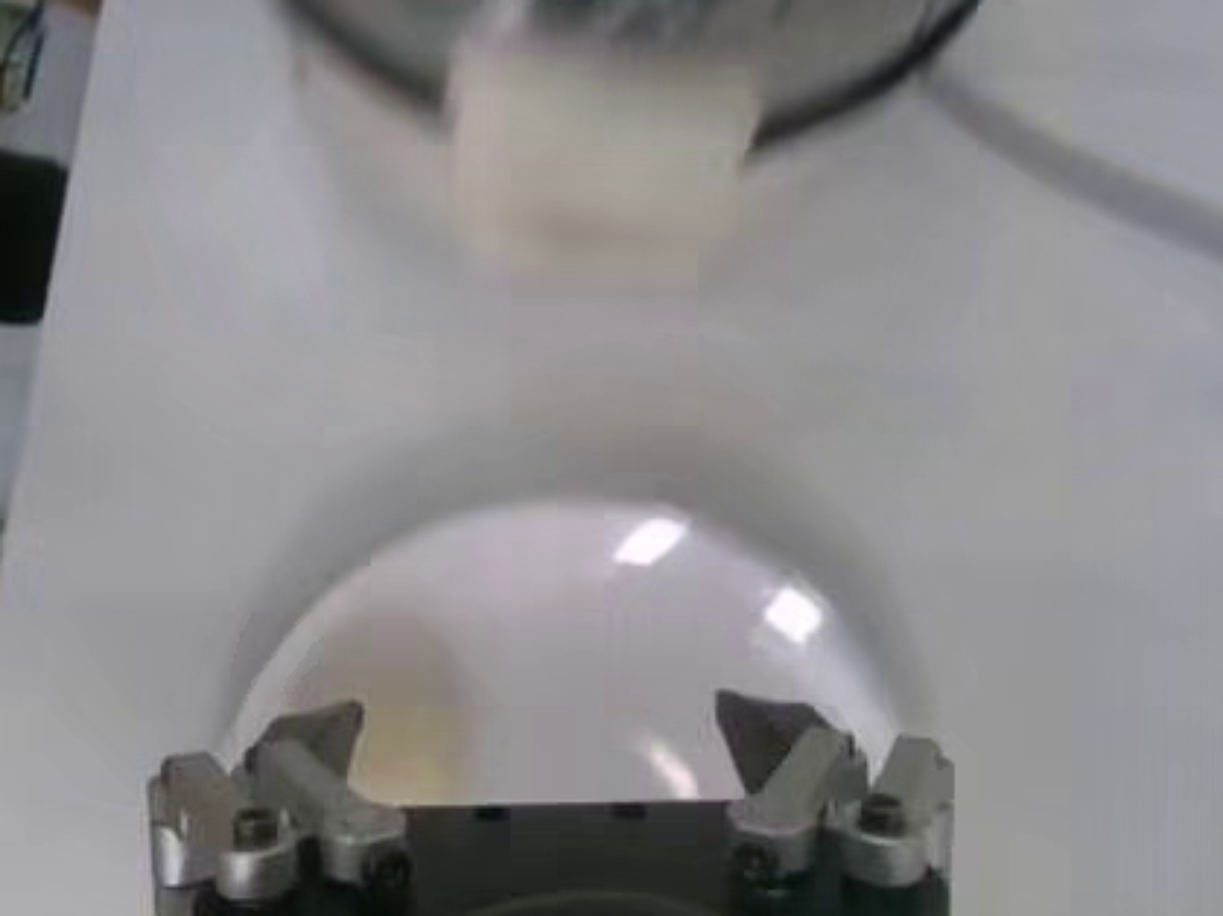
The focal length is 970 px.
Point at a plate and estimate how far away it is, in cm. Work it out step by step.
Pixel: (570, 584)
Opposite edges: (277, 657), (857, 646)
Size in pixels = sqrt((857 - 277)^2 + (657 - 646)^2) = 580 px
Physical size ≈ 26.0 cm
Distance = focal length * physical size / size in pixels = 970 * 26.0 / 580 = 43.5 cm
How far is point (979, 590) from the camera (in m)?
0.466
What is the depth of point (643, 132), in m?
0.265
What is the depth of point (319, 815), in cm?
15.8
